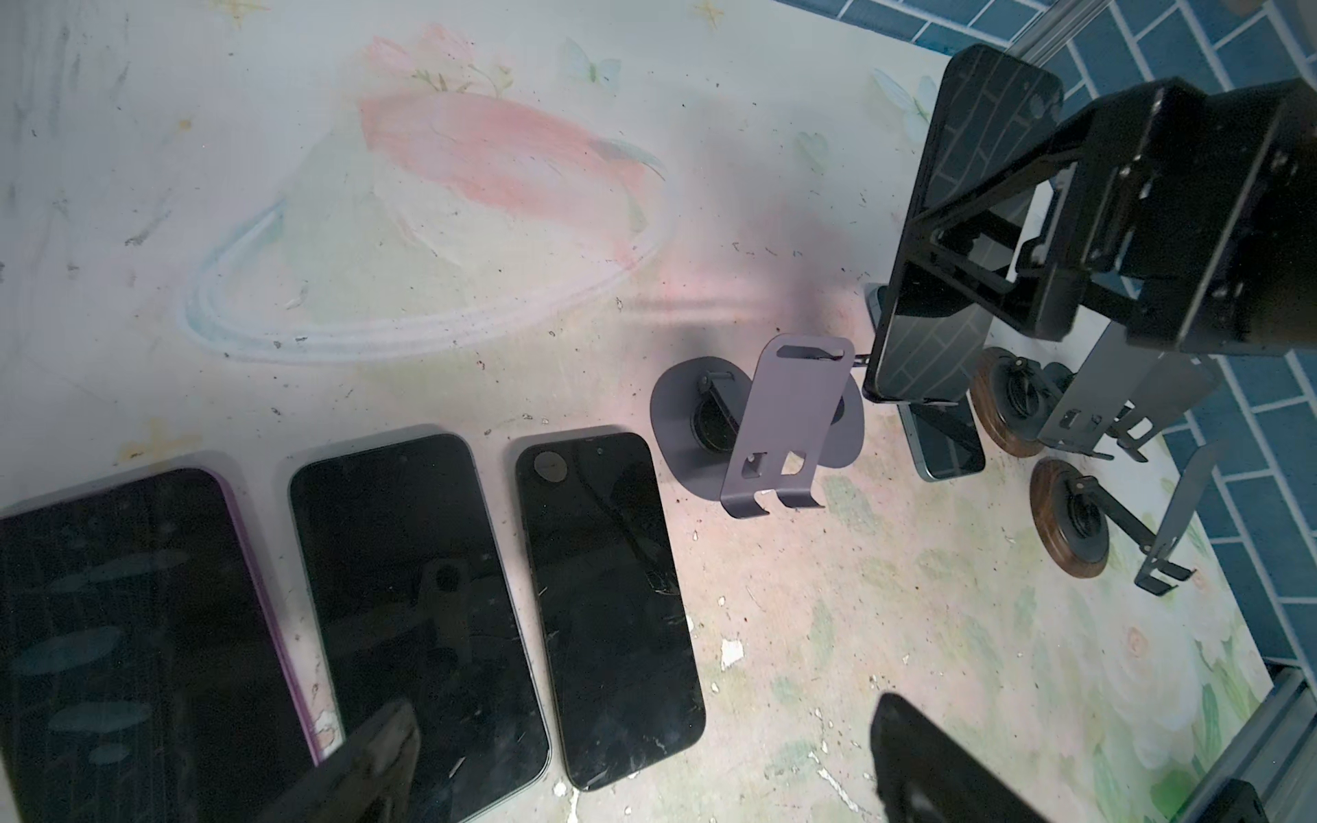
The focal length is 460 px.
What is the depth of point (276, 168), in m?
0.23
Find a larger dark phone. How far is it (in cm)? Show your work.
Position in the image: (624, 673)
Opposite edges: (543, 621), (681, 597)
Apparent size = √((681 − 543)² + (621 − 597)²) = 140 px
Real size ≈ 7.0 cm
Depth = focal length × real size ÷ apparent size = 460 × 7.0 ÷ 140 = 23.0 cm
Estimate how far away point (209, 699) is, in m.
0.17
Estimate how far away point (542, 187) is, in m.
0.28
